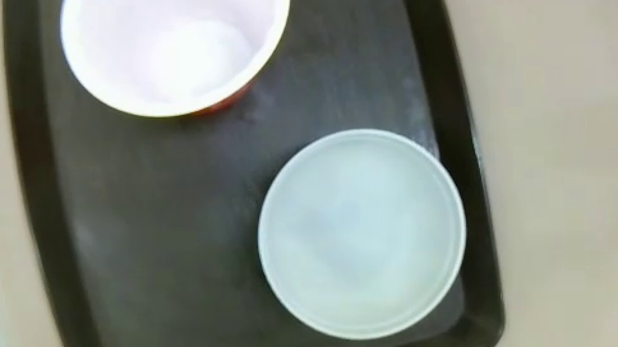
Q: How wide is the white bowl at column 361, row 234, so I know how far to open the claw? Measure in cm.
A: Close to 11.3 centimetres.
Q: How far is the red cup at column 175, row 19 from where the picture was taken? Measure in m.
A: It's 0.240 metres away.
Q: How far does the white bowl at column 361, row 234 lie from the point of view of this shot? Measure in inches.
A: 11.0 inches.
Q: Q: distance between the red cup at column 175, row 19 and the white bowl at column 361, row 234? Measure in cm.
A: About 17.1 centimetres, straight-line.
